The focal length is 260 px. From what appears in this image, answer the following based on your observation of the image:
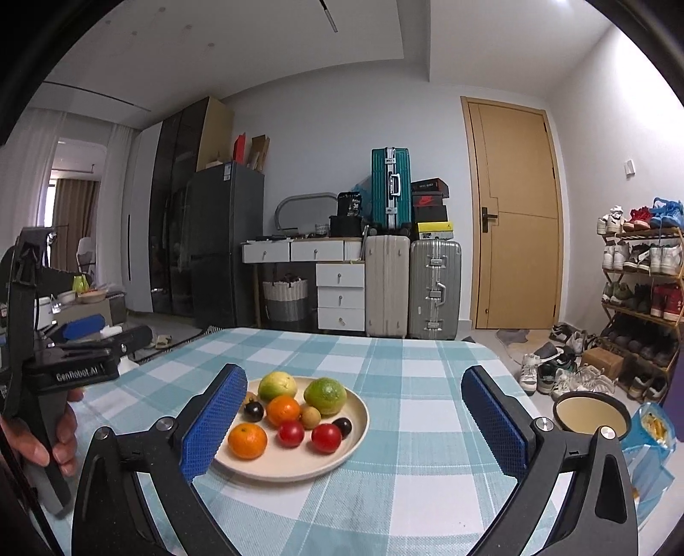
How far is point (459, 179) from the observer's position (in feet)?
8.197

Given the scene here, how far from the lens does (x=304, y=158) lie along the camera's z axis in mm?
2738

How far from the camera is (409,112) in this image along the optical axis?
8.092ft

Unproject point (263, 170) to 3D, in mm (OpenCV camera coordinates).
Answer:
(-1115, -1545, 2845)

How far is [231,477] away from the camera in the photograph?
18.6 cm

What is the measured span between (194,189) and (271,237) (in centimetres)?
113.8

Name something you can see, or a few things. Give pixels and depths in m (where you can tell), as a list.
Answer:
- checked tablecloth [411,377]: 0.434 m
- round bin [592,413]
- cream plate [357,417]: 0.297 m
- door [515,223]: 2.439 m
- shoe rack [637,291]
- yellow-green citrus [277,386]: 0.318 m

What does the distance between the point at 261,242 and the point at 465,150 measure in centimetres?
239.3

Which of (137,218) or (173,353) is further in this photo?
(137,218)

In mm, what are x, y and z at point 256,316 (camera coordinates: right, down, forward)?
(-991, 209, 2539)

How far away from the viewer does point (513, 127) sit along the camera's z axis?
2.264m

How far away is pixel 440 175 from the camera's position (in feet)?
8.298

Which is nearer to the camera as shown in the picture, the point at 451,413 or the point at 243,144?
the point at 451,413

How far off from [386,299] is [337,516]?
193.4 cm

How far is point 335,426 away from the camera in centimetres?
25.5

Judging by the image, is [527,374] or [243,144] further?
[243,144]

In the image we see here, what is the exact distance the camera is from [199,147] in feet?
7.763

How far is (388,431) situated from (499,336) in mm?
2402
